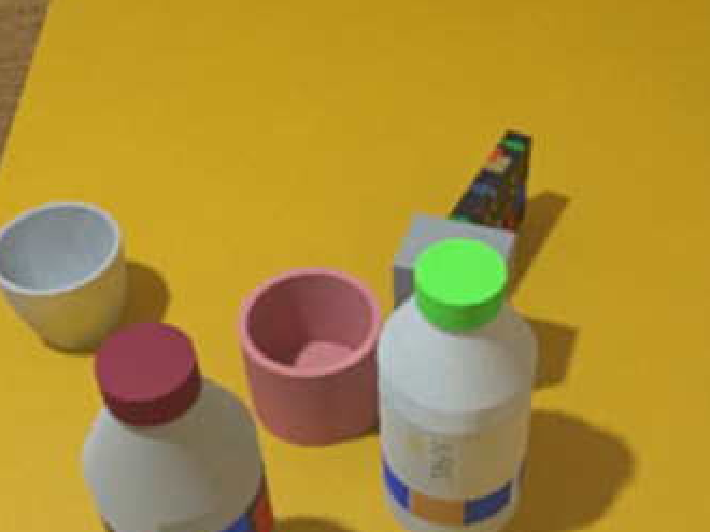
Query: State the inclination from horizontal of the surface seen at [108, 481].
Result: 62 deg
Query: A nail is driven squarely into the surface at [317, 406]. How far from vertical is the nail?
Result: 89 deg
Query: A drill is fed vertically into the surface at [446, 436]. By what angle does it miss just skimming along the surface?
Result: 0 deg
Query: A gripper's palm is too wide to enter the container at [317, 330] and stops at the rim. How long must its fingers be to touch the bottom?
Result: 0.046 m
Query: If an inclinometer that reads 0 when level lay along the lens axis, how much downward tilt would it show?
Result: 45 deg
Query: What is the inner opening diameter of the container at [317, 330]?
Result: 0.053 m
